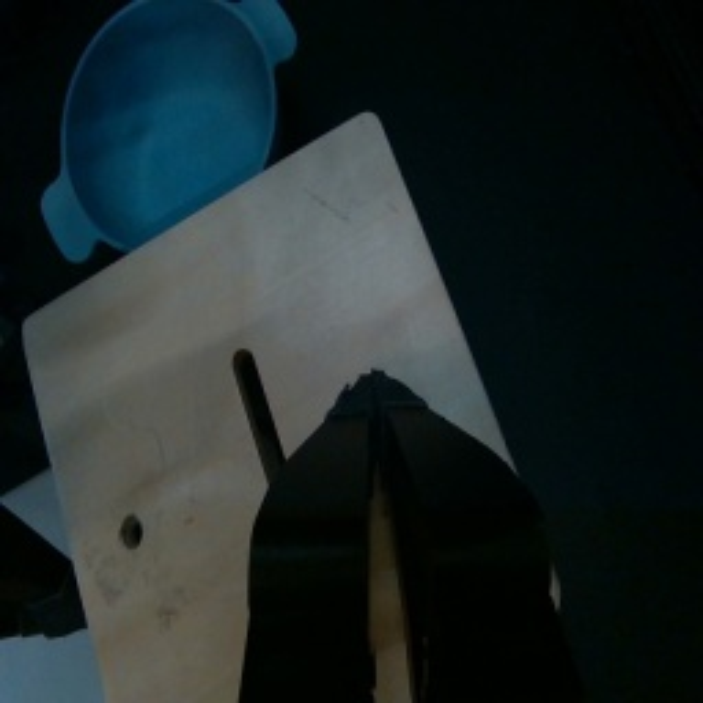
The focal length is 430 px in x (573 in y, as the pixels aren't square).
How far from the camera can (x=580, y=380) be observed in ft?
0.93

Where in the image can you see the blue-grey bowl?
[171,111]

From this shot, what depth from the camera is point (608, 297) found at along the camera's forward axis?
0.29 metres

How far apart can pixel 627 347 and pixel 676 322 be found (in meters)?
0.04

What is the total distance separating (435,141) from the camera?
312 mm

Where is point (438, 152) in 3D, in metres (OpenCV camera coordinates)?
(0.065, -0.109, 0.311)

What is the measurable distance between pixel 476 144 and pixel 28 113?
13.61 inches

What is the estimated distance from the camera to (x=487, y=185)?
0.31 metres

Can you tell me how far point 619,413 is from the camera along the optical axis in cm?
27.9

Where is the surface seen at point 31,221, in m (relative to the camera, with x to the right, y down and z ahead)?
(-0.241, -0.075, 0.323)

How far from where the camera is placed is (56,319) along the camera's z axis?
17.7 cm

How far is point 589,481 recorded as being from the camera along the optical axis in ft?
0.90

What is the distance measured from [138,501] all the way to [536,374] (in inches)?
9.50

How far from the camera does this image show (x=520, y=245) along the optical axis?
0.979ft

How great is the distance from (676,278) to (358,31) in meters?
0.26
